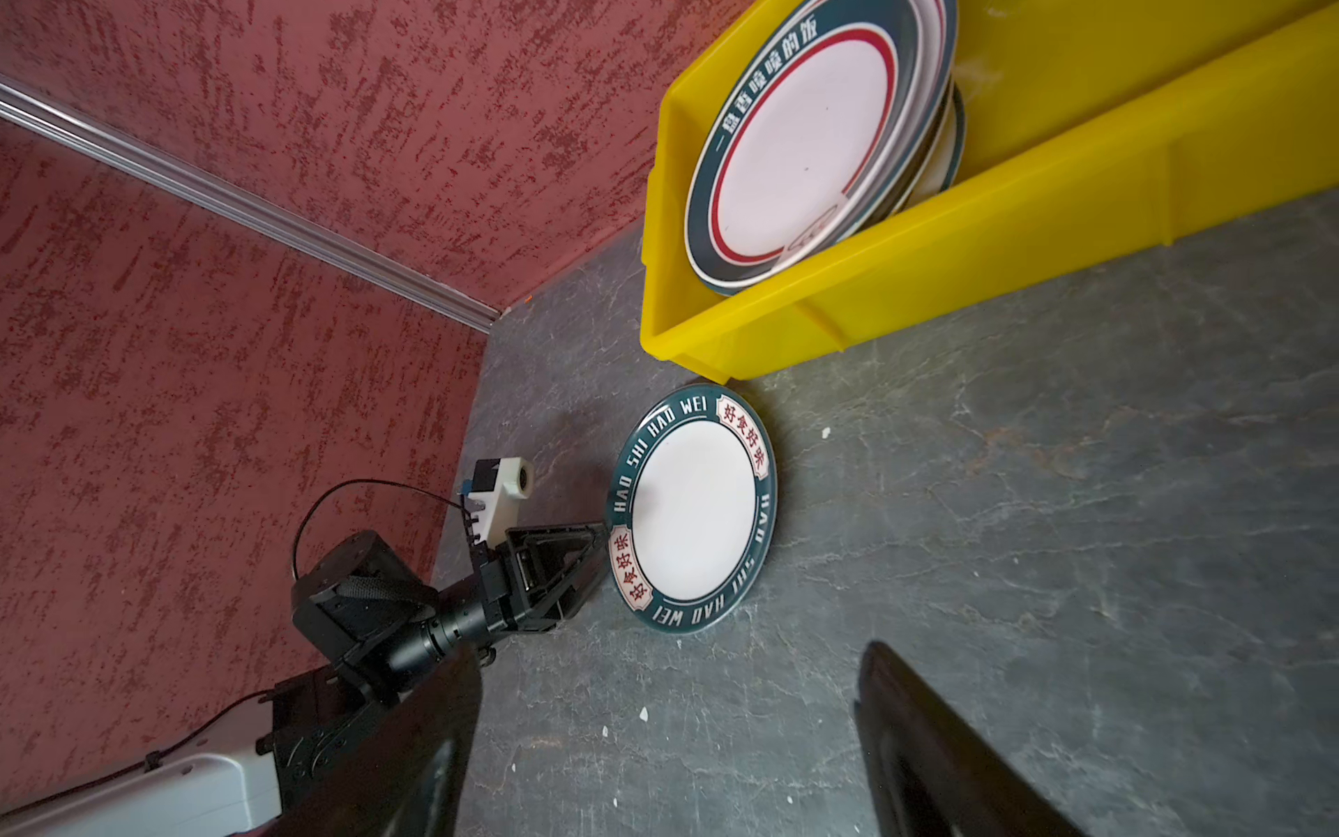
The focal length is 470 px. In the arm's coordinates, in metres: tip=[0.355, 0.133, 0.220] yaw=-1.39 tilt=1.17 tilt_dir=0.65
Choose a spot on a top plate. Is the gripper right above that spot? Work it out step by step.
Top plate: pixel (803, 145)
Where the gripper would land: (980, 684)
Offset right in the image ≈ 0.001 m
Offset up in the image ≈ 0.289 m
Image right, in the arm's axes = (cos(yaw), sin(yaw)) = (cos(-1.39), sin(-1.39)) = (0.180, -0.984)
Image up, in the arm's axes = (-sin(yaw), cos(yaw)) = (0.984, 0.180)
Move = offset right × image right + offset up × image up = 0.001 × (0.180, -0.984) + 0.289 × (0.984, 0.180) = (0.285, 0.051) m
New position = tip + move = (0.355, 0.133) + (0.285, 0.051) = (0.640, 0.184) m
Distance to move = √(0.285² + 0.051²) = 0.290 m
Lined up (within 0.02 m)? 0.290 ≥ 0.02, so no
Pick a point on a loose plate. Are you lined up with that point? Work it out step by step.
Loose plate: pixel (694, 512)
Where the gripper would land: (980, 684)
Offset right in the image ≈ -0.166 m
Offset up in the image ≈ 0.111 m
Image right, in the arm's axes = (cos(yaw), sin(yaw)) = (cos(-1.39), sin(-1.39)) = (0.180, -0.984)
Image up, in the arm's axes = (-sin(yaw), cos(yaw)) = (0.984, 0.180)
Move = offset right × image right + offset up × image up = -0.166 × (0.180, -0.984) + 0.111 × (0.984, 0.180) = (0.079, 0.183) m
New position = tip + move = (0.355, 0.133) + (0.079, 0.183) = (0.434, 0.316) m
Distance to move = √(0.079² + 0.183²) = 0.199 m
Lined up (within 0.02 m)? 0.199 ≥ 0.02, so no
